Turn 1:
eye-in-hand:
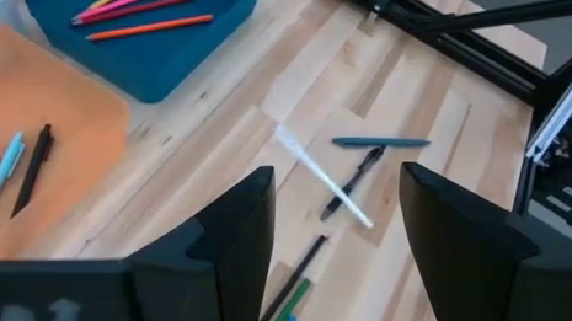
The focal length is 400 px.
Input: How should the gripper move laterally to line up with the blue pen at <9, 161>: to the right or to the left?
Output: Left.
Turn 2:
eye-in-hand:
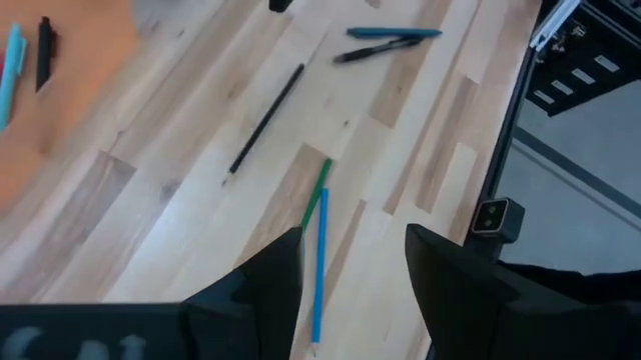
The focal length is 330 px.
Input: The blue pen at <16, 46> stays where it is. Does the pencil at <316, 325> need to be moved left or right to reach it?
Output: Left.
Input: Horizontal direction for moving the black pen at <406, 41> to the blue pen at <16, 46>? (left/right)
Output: Left.
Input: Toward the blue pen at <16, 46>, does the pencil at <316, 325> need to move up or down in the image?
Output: Up.
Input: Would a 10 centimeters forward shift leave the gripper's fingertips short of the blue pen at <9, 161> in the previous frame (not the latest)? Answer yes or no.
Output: Yes.
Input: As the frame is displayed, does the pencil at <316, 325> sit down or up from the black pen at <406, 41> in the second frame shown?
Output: Down.
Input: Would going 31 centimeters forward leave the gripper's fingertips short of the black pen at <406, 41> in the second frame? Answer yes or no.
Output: Yes.
